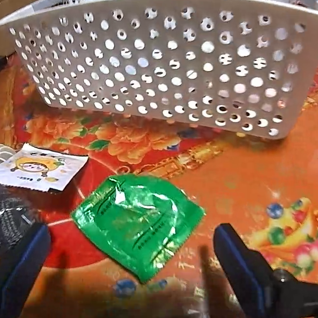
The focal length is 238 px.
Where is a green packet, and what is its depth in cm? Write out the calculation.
Position in the image: (140, 224)
Edges: (105, 254), (169, 181)
Apparent size = √((169 - 105)² + (254 - 181)²) = 97 px
Actual size ≈ 6.5 cm
Distance = focal length · actual size / apparent size = 238 · 6.5 / 97 = 15.9 cm
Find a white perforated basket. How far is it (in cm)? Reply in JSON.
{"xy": [172, 65], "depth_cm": 15.5}
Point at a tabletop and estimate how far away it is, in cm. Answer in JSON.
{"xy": [307, 173], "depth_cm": 15.9}
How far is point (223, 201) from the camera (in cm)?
16.2
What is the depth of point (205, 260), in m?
0.14
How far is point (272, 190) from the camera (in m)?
0.16
